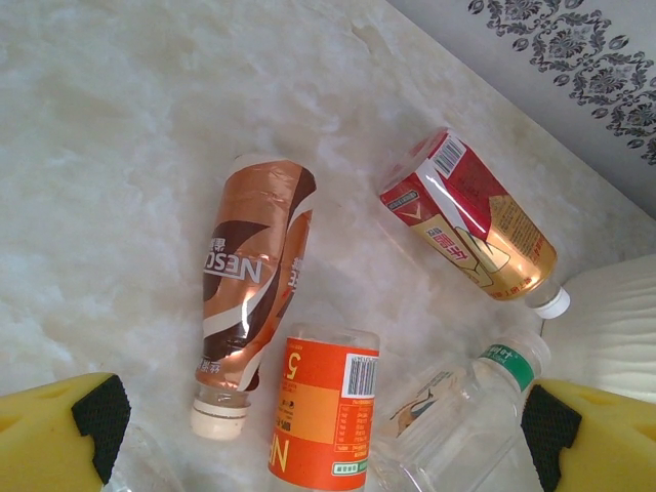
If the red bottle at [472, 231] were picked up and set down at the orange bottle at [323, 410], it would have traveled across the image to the left.
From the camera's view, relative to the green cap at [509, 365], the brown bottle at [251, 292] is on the left.
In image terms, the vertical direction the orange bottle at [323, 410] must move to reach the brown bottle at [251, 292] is up.
